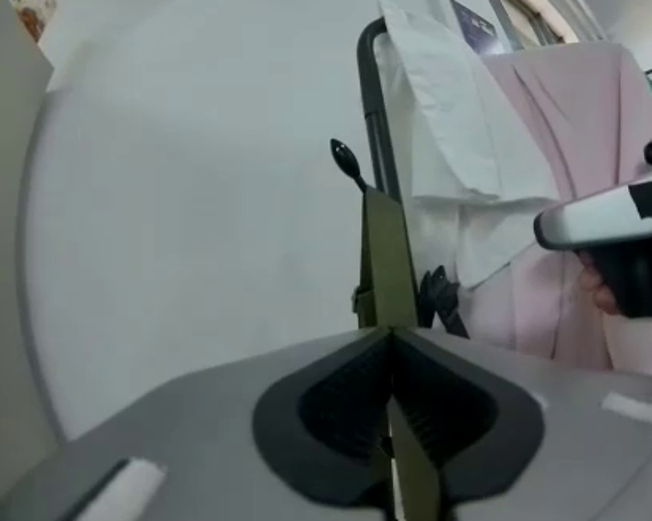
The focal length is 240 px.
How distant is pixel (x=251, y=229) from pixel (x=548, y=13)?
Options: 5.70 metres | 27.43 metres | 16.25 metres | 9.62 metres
5.70 metres
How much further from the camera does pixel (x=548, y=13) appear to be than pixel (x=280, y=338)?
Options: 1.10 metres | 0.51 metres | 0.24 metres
1.10 metres
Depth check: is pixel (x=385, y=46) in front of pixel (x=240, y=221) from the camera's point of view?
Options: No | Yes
Yes
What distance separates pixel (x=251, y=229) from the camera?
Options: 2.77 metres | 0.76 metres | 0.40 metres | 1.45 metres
0.40 metres
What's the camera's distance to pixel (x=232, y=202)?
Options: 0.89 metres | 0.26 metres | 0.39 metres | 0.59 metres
0.39 metres
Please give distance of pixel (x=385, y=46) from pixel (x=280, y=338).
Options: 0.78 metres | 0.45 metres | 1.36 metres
0.45 metres
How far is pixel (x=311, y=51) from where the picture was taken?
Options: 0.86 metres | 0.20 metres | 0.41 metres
0.41 metres
